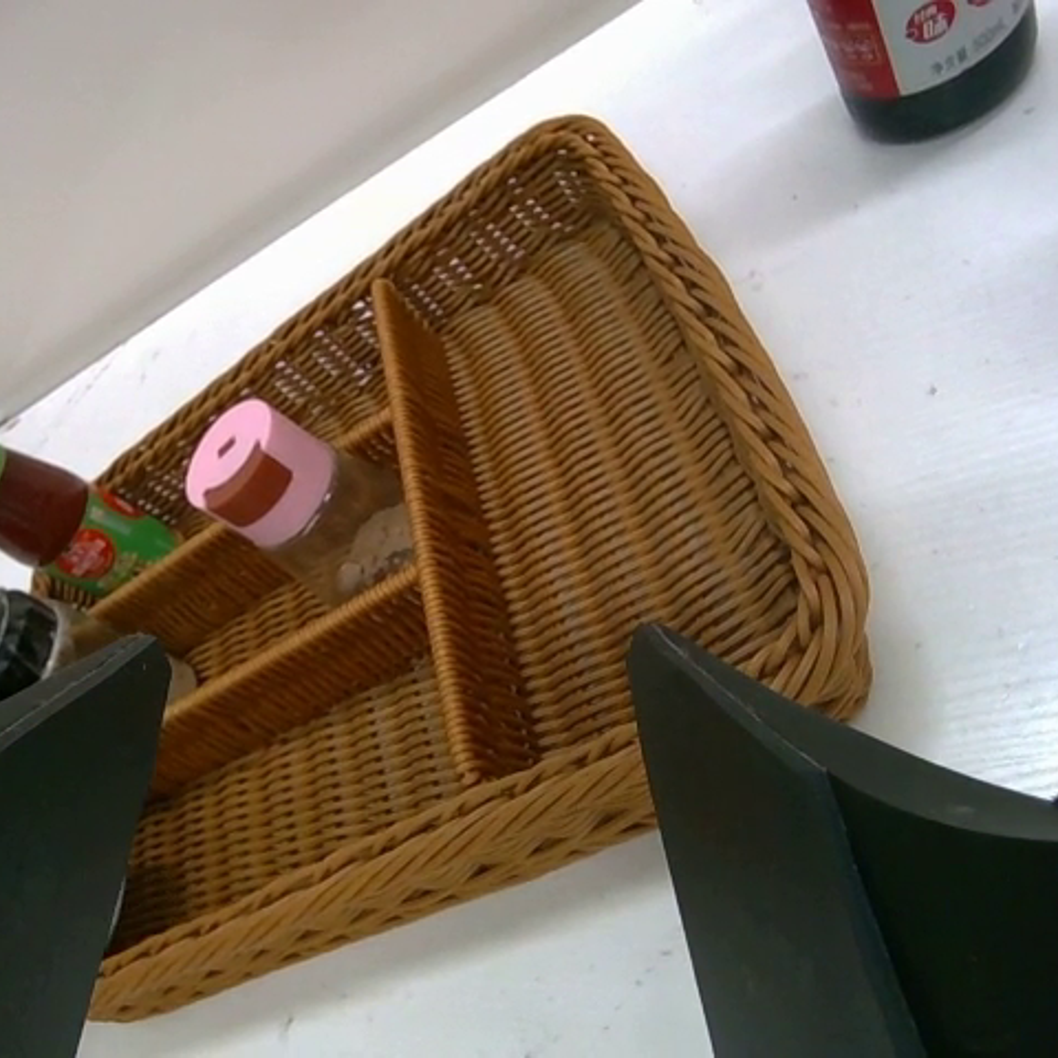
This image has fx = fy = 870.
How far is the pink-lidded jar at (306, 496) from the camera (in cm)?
33.2
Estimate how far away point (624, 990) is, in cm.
26.3
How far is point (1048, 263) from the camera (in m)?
0.278
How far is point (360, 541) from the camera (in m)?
0.340
